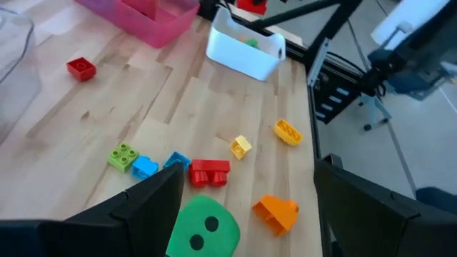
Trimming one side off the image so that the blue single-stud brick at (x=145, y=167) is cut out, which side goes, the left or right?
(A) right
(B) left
B
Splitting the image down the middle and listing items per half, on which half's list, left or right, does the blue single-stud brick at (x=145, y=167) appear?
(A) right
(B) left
B
